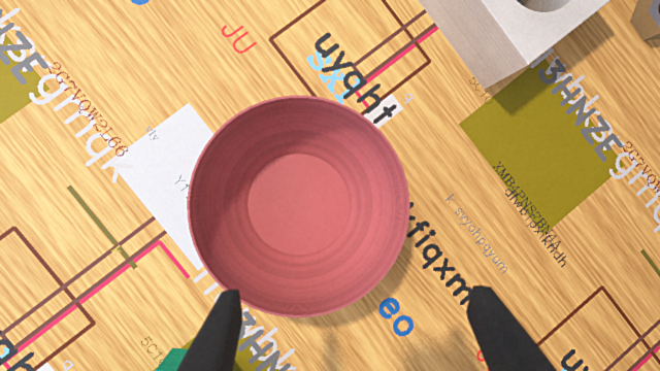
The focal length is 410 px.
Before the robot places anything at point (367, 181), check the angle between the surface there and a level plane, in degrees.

56

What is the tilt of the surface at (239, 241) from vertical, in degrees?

37

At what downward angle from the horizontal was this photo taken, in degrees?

84

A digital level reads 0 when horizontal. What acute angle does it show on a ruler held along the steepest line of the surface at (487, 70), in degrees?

90

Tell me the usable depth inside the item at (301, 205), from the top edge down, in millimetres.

45

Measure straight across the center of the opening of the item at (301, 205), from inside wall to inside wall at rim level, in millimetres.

97

